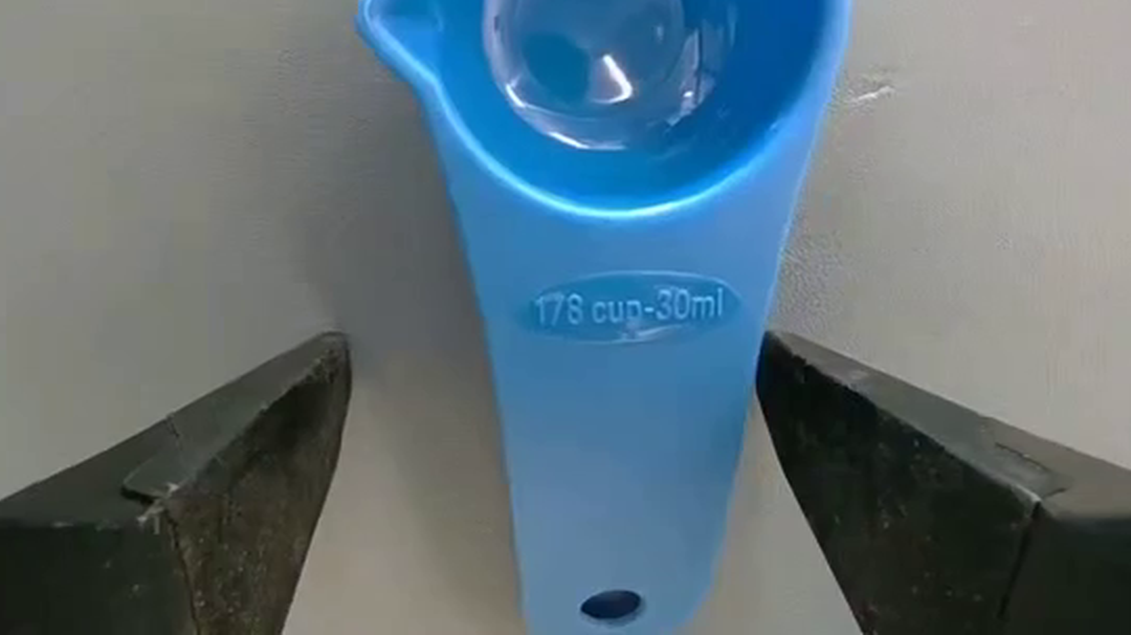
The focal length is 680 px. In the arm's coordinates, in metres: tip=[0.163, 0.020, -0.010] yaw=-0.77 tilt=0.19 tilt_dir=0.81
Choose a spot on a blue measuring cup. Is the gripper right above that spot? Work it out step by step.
Blue measuring cup: pixel (625, 195)
Spot straight below the gripper: (574, 375)
Error right in the picture ≈ 0.004 m
Error up in the picture ≈ 0.030 m
Picture right, in the arm's axes = (cos(yaw), sin(yaw)) = (cos(-0.77), sin(-0.77)) = (0.718, -0.696)
Picture up, in the arm's axes = (-sin(yaw), cos(yaw)) = (0.696, 0.718)
Move = error right * picture right + error up * picture up = 0.004 * (0.718, -0.696) + 0.030 * (0.696, 0.718) = (0.024, 0.019) m
Goal = tip + move = (0.163, 0.020) + (0.024, 0.019) = (0.187, 0.039) m
Length of the move = sqrt(0.024^2 + 0.019^2) = 0.031 m
Lined up (within 0.02 m)? 0.031 >= 0.02, so no
